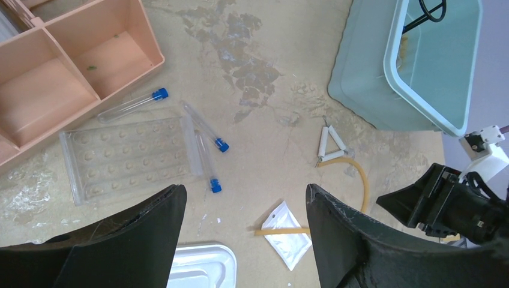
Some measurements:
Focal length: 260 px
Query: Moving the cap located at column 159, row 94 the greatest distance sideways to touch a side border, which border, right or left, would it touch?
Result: Right
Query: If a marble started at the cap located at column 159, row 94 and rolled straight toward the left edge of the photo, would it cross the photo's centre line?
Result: No
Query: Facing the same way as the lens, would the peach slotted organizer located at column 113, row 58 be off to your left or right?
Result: Left
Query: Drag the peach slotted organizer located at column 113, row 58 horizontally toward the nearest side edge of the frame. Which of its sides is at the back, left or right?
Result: Right
